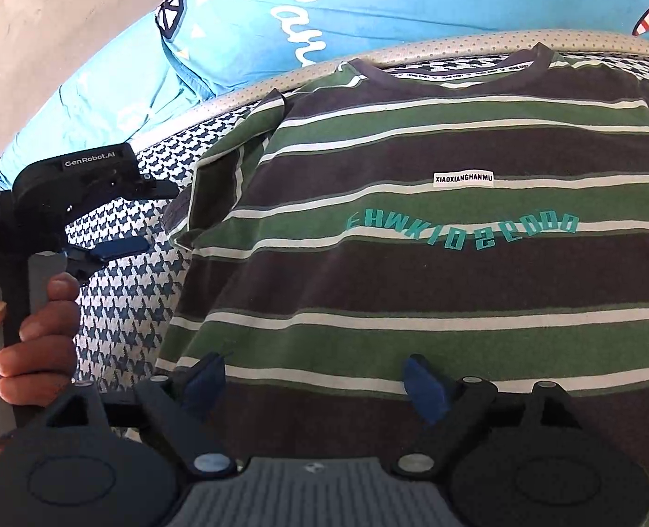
Measured from the camera, the spot at pixel (139, 12) is 116.1 centimetres away.
The distance between the lens and the spot at pixel (378, 436) is 13.8 centimetres.
The depth at the spot at pixel (317, 29) is 32.1 centimetres.
The distance from the camera to the spot at pixel (502, 242) is 16.7 centimetres.
